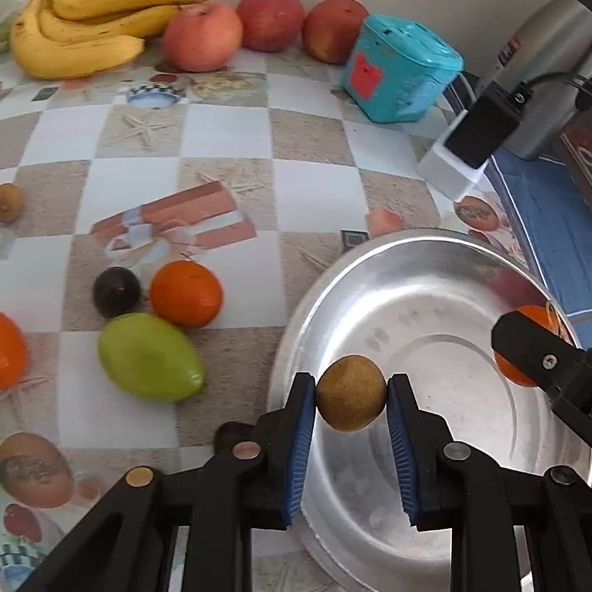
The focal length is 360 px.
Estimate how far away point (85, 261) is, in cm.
16.6
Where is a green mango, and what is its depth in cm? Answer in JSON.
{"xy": [144, 352], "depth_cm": 13.2}
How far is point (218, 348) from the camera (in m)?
0.177
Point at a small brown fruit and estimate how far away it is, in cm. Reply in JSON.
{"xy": [351, 387], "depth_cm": 11.5}
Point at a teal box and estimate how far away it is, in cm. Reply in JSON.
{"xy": [397, 70], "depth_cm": 25.2}
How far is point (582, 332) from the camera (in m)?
0.291
